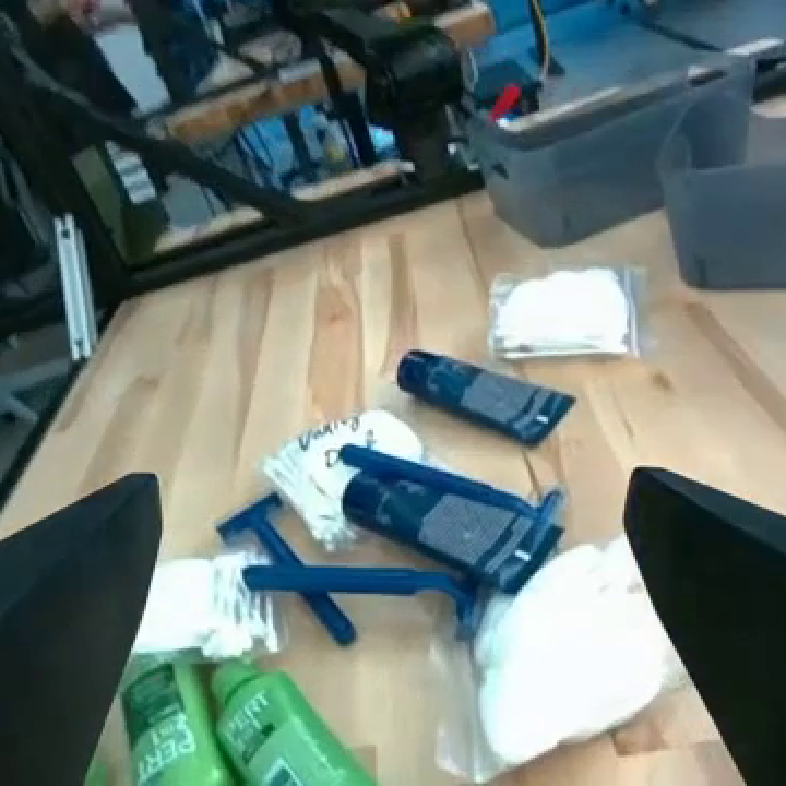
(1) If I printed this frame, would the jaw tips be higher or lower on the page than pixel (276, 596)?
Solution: higher
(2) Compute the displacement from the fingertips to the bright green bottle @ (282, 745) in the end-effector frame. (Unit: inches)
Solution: left: 1.3 inches; down: 6.2 inches; forward: 4.0 inches
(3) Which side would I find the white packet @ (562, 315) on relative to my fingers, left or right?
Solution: right
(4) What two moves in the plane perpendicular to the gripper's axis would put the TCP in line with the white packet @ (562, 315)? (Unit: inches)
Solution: right: 4.9 inches; down: 2.2 inches
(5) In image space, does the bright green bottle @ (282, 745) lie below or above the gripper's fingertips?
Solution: below
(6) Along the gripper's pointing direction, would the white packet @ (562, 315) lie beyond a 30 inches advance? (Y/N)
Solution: N
